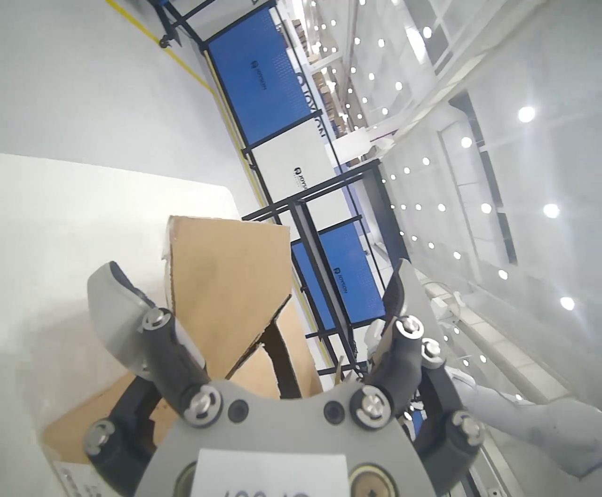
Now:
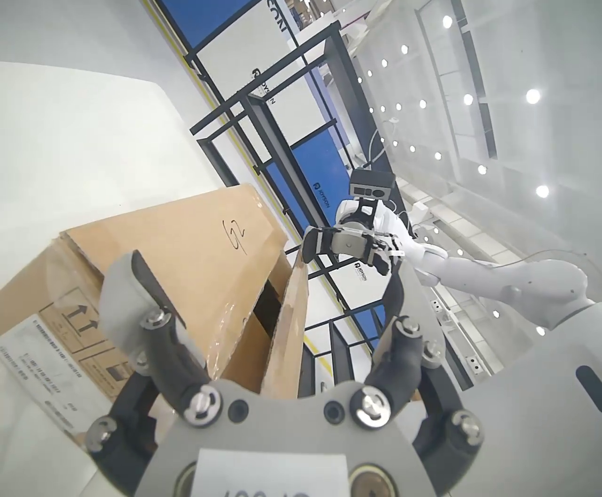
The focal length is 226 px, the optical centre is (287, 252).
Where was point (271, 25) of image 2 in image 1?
[314, 132]
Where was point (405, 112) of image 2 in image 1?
[425, 212]
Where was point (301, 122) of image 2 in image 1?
[329, 211]
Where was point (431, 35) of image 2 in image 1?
[451, 151]
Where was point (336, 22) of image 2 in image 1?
[377, 159]
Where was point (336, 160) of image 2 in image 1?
[356, 247]
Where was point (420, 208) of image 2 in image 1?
[439, 305]
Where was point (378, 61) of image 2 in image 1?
[401, 168]
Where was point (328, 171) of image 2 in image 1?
[349, 256]
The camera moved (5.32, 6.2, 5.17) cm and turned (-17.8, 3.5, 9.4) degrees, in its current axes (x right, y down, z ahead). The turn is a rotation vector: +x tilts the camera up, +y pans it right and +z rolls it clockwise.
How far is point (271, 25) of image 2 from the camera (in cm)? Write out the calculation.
Same point in image 1: (314, 132)
Lens distortion: too large to triangulate
Depth by eye ≈ 218.9 cm
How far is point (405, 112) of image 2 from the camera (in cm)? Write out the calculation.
Same point in image 1: (425, 212)
Lens distortion: small
With the camera's turn undone = (425, 212) rotated by (17.8, -3.5, -9.4) degrees = (408, 112)
Parallax in x = 408 - 405 = 3 px, too small to triangulate
Depth by eye ≈ 478.7 cm
